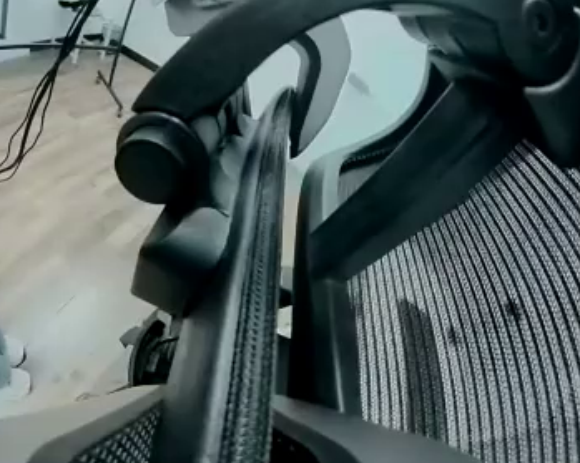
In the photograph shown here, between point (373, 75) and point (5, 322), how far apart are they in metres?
2.64

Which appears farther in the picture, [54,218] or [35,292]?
[54,218]

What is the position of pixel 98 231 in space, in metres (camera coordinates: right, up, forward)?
(-0.869, 0.025, 0.937)

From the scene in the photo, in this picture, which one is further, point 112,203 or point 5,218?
point 112,203

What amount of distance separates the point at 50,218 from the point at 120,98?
1352 mm

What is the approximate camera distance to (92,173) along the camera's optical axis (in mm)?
1076

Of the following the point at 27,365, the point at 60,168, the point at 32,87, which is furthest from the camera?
the point at 32,87

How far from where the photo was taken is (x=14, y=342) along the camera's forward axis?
44.6 centimetres

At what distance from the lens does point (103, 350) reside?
0.69 metres

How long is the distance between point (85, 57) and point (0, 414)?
2.94m

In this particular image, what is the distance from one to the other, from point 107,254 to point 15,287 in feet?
1.39

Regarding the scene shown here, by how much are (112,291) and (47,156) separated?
2.909ft

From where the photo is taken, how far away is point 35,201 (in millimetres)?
771

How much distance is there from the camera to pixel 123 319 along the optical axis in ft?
2.66

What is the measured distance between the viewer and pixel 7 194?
677mm

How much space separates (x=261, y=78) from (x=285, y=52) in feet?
1.00

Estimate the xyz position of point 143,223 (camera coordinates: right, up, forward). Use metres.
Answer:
(-0.737, 0.061, 1.139)

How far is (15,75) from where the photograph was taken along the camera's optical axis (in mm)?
1033

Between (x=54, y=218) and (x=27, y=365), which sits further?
(x=54, y=218)

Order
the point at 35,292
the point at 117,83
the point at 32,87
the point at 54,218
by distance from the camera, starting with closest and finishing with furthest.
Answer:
the point at 35,292 → the point at 54,218 → the point at 32,87 → the point at 117,83

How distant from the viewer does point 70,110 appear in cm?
121.5

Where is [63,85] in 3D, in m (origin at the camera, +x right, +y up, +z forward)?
(-1.607, 1.243, 1.308)

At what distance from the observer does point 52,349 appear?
1.806 feet
